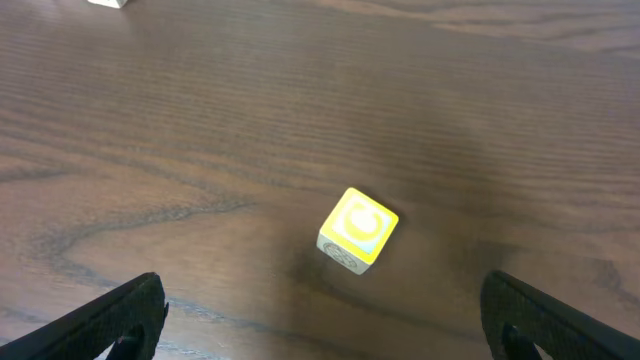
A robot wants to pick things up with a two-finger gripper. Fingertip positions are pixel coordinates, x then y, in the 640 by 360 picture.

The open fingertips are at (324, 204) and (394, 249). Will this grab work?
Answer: Yes

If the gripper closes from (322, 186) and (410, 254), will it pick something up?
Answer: Yes

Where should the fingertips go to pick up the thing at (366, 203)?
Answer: [[313, 211], [393, 264]]

